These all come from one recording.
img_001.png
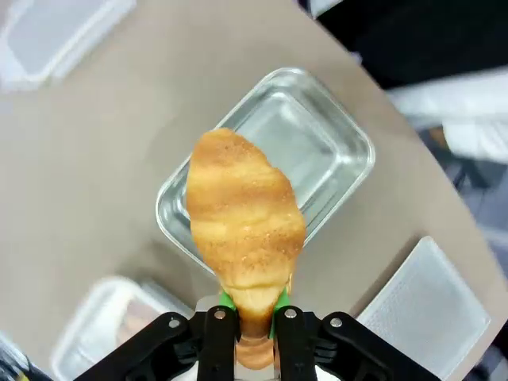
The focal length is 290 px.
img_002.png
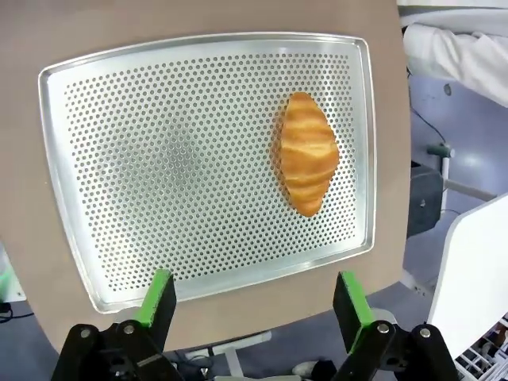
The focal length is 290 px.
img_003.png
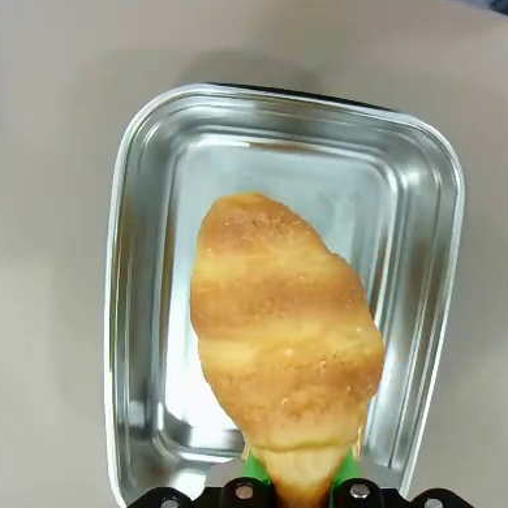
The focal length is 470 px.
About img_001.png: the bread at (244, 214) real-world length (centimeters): 7
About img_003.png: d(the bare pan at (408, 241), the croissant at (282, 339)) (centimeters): 12
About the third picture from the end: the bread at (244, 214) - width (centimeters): 4
